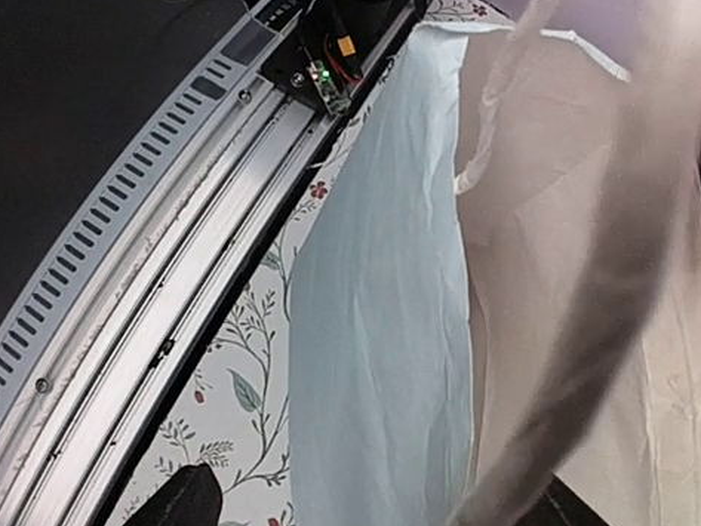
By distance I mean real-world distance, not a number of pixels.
distance pixel (x=20, y=263) to pixel (x=145, y=261): 10.0 centimetres
pixel (x=211, y=254) camera range: 35.9 centimetres
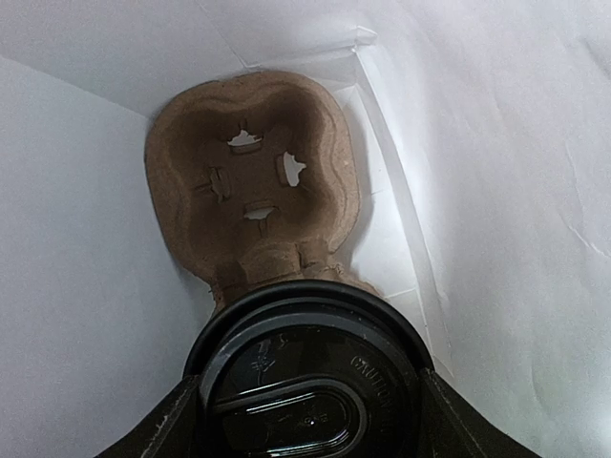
distance pixel (x=425, y=426) to pixel (x=194, y=362): 7.1 centimetres
pixel (x=425, y=426) camera range: 7.6 centimetres
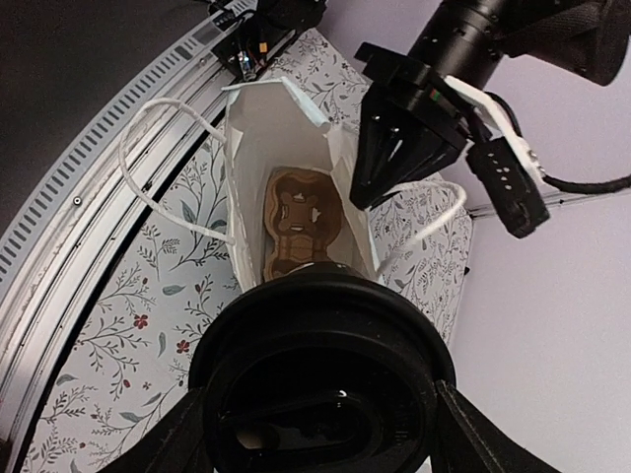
distance pixel (x=593, y=162) to pixel (x=299, y=286): 90.1 centimetres
pixel (x=553, y=37) camera range: 12.9 centimetres
